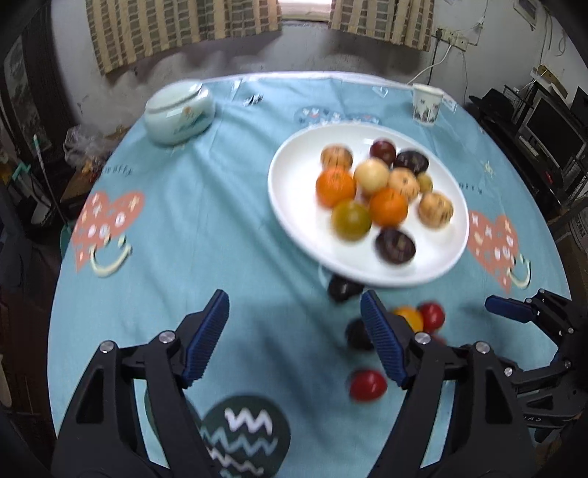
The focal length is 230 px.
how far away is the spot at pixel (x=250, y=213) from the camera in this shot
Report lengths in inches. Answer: Depth: 9.8 inches.
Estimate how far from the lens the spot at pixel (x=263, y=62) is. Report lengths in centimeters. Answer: I'd say 80.9 centimeters.
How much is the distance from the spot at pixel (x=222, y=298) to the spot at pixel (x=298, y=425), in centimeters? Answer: About 14.3 centimeters, straight-line.
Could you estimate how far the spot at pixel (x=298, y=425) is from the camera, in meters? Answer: The spot at pixel (x=298, y=425) sits about 0.142 meters away.
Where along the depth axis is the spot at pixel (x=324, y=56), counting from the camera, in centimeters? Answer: Maybe 79.8 centimeters.
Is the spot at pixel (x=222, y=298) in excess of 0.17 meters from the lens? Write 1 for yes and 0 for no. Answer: 0
